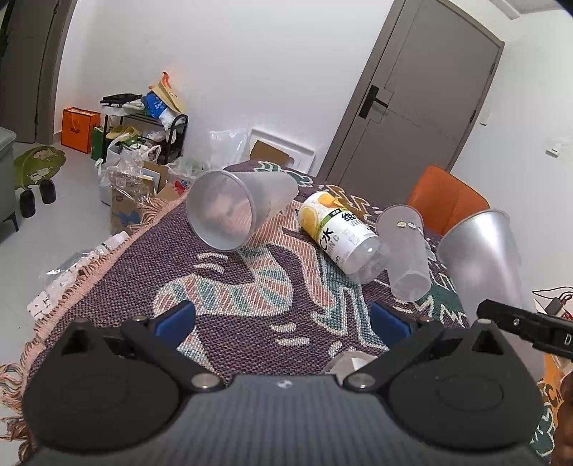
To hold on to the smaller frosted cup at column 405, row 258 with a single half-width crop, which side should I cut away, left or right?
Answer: left
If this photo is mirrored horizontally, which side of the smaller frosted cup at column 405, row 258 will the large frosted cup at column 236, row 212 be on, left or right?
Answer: right
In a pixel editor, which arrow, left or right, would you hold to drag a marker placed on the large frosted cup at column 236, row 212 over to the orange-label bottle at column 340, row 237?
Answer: right
